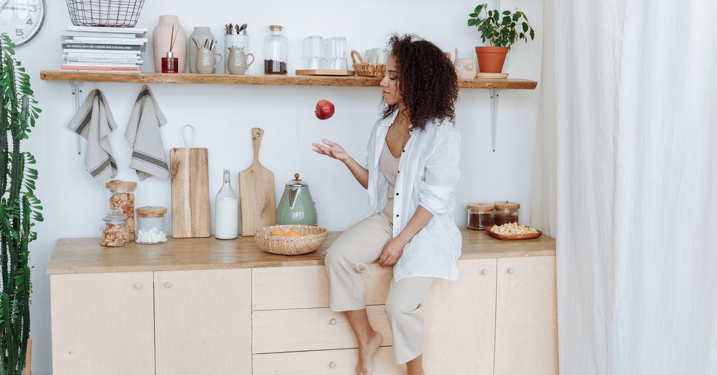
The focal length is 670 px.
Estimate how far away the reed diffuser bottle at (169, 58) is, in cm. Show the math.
Edge pixels: (172, 26), (172, 73)
Actual size: about 19.1 cm
Size in the image = 73 - 26 = 47 px
Distance = focal length * actual size / size in the image = 670 * 19.1 / 47 = 272.3 cm
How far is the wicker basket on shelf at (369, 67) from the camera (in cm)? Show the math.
Edge pixels: (350, 55), (385, 71)
Actual size: about 16.4 cm
Size in the image = sqrt((385 - 350)^2 + (71 - 55)^2) = 38 px
Distance = focal length * actual size / size in the image = 670 * 16.4 / 38 = 289.2 cm
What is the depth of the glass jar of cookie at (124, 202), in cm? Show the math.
Edge pixels: (132, 181), (130, 241)
Actual size: about 25.1 cm
Size in the image = sqrt((132 - 130)^2 + (241 - 181)^2) = 60 px
Distance = focal length * actual size / size in the image = 670 * 25.1 / 60 = 280.3 cm
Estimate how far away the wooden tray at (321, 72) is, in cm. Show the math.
Edge pixels: (295, 72), (354, 73)
Actual size: about 25.1 cm
Size in the image = sqrt((354 - 295)^2 + (73 - 72)^2) = 59 px
Distance = focal length * actual size / size in the image = 670 * 25.1 / 59 = 285.0 cm
